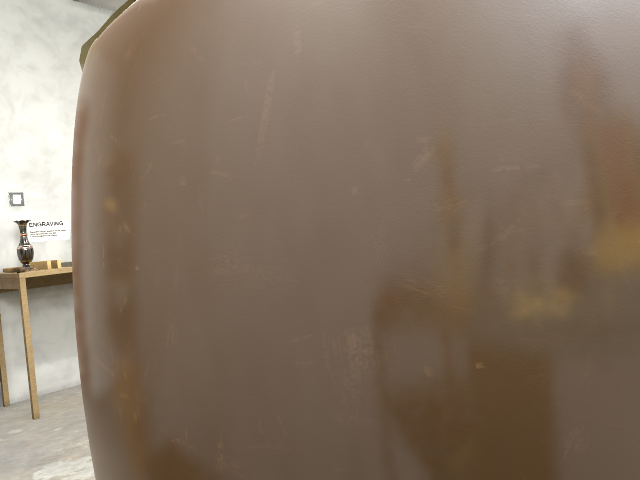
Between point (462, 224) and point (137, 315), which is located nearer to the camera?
point (462, 224)

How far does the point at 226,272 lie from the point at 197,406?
1.90 inches

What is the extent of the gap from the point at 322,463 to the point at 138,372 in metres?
0.083

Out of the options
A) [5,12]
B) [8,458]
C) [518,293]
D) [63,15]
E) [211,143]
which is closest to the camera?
[518,293]

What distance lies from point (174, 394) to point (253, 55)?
0.388 feet

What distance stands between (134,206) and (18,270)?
318.8 centimetres

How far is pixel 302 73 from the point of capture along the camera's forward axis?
0.164 meters

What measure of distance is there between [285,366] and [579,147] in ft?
0.350

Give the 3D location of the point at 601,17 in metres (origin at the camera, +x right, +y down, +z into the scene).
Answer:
(0.083, -0.066, 0.159)

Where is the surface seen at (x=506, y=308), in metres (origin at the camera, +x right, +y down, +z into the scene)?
(0.052, 0.019, 0.150)

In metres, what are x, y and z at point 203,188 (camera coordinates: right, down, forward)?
(-0.039, -0.017, 0.179)

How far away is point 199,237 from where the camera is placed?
180 millimetres

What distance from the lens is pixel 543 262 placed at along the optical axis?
15.0 cm

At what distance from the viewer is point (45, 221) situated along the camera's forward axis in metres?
3.486

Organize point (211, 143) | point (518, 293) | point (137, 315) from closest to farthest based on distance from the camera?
point (518, 293)
point (211, 143)
point (137, 315)

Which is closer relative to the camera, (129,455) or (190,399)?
(190,399)

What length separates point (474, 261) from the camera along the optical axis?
0.494 ft

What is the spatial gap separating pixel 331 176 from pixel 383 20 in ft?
0.159

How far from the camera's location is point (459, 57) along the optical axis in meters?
0.155

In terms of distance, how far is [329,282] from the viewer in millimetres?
159

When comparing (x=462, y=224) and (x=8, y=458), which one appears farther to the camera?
(x=8, y=458)

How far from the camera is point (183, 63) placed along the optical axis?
0.187 m

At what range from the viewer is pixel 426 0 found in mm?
158
